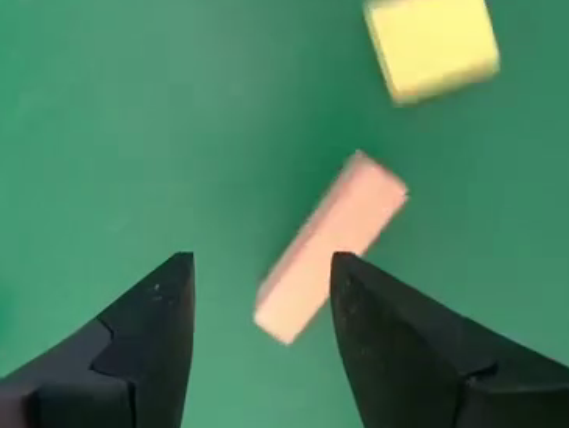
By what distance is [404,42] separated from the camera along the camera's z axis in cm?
15.2

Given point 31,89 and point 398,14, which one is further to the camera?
point 31,89

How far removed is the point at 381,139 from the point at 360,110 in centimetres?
1.2

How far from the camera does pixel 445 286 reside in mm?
184

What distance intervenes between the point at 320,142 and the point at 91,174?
0.085 metres

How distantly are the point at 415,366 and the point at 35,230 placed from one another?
16.2cm

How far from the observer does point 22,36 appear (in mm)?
172

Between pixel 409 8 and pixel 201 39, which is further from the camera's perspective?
pixel 201 39

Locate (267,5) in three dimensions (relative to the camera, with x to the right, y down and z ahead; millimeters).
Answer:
(-6, -69, 166)

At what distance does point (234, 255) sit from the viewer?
18.6 cm

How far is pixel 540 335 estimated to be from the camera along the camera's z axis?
0.186 metres

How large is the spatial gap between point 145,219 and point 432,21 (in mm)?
116

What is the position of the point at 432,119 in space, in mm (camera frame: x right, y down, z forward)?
(48, -31, 172)

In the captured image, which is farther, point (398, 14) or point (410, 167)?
point (410, 167)

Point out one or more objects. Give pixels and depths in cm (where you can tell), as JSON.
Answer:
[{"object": "yellow cube", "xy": [432, 30], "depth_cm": 15.0}, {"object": "tan bar", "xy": [331, 242]}]

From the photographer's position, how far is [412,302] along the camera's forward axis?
0.084 meters

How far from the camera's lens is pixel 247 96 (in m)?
0.173

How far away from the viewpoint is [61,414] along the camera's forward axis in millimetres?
38
